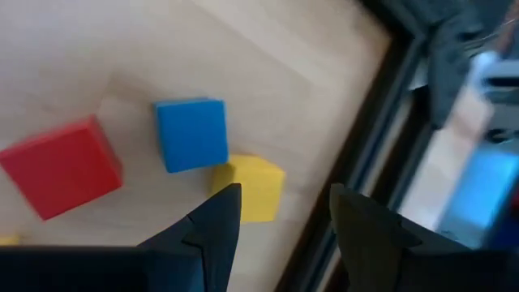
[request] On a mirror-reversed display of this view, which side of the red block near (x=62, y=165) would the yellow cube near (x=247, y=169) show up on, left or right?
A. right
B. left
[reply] B
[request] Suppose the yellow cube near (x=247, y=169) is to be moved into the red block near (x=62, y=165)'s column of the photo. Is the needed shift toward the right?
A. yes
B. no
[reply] B
